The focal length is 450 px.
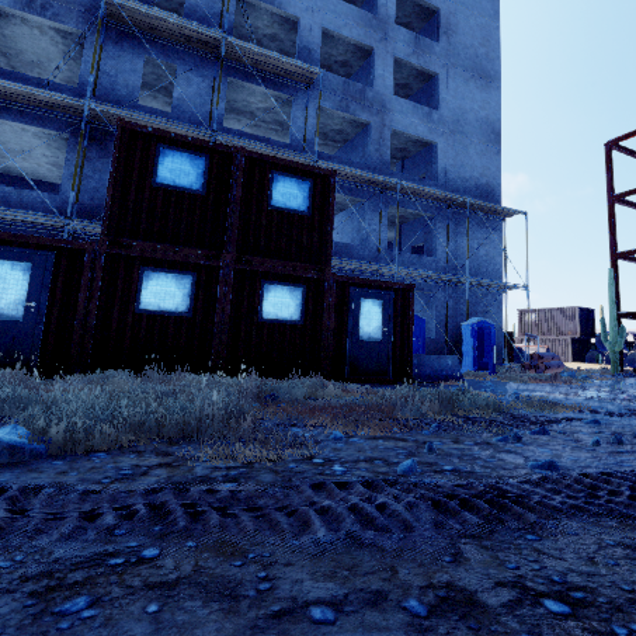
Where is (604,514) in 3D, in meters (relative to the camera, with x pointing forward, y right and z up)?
(2.47, 1.59, -1.07)

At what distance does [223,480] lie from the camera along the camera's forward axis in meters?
2.96

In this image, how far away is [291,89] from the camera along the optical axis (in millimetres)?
19230

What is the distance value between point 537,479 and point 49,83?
62.6ft

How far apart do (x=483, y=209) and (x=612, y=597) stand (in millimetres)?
23184

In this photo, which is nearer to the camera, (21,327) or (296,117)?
(21,327)

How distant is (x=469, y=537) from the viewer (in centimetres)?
215

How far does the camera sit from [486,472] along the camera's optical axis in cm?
328

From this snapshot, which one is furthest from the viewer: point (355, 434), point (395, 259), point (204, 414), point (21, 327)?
point (395, 259)

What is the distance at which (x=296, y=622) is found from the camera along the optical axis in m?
1.50

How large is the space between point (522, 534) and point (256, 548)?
1.25 metres

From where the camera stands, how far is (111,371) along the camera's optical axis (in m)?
8.71

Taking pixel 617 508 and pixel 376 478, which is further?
pixel 376 478

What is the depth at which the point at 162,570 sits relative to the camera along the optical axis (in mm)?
1828

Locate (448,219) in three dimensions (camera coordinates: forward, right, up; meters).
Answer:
(22.06, 6.77, 5.09)

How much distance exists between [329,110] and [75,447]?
1974 cm

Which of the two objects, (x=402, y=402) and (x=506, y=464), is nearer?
(x=506, y=464)

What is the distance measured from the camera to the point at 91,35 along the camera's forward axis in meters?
16.3

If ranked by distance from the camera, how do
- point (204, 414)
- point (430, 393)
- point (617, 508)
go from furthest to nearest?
1. point (430, 393)
2. point (204, 414)
3. point (617, 508)

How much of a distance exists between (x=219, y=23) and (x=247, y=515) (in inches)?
815

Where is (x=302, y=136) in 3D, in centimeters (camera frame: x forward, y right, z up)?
(1937, -61, 812)

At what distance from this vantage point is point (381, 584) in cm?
173

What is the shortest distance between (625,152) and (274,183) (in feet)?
102
